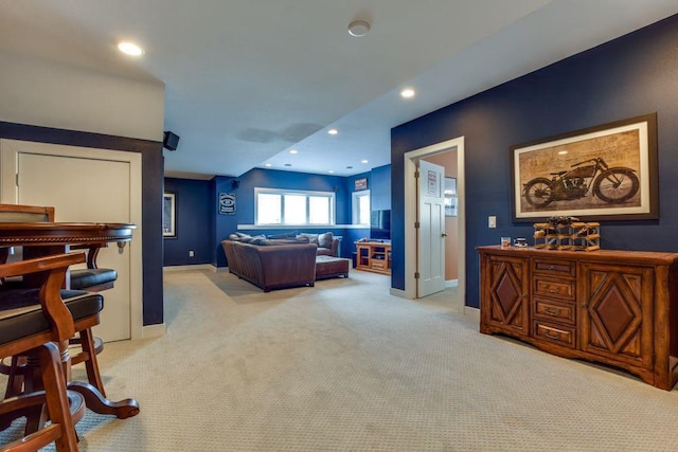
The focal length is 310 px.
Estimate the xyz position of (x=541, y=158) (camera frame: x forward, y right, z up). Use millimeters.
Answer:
(2898, 1888, 631)

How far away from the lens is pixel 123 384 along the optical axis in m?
1.99

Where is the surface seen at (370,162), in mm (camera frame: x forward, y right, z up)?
(7332, 736, 1496)

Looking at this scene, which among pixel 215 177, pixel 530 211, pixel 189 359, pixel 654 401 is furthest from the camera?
pixel 215 177

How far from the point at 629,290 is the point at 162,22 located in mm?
3458

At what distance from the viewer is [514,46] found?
100 inches

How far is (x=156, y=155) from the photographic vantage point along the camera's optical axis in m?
2.90

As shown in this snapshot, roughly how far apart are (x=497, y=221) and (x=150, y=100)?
140 inches

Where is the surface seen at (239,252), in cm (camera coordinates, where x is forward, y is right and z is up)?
(557, -177, -47)

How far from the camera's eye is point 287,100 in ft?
10.3

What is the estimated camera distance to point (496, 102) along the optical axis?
3.28 metres

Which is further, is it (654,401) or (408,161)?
(408,161)

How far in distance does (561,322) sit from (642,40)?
2.19m

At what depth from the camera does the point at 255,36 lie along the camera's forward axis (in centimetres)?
212

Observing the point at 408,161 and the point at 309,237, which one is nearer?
the point at 408,161

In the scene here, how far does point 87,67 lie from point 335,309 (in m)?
3.29

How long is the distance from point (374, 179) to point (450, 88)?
472 cm

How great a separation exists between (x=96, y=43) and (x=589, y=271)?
3.86 metres

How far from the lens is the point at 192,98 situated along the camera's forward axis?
10.2 feet

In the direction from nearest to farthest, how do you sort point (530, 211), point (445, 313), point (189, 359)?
point (189, 359) → point (530, 211) → point (445, 313)

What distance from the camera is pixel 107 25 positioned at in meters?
2.00

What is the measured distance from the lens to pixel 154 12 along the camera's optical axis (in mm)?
1864

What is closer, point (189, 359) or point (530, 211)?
point (189, 359)
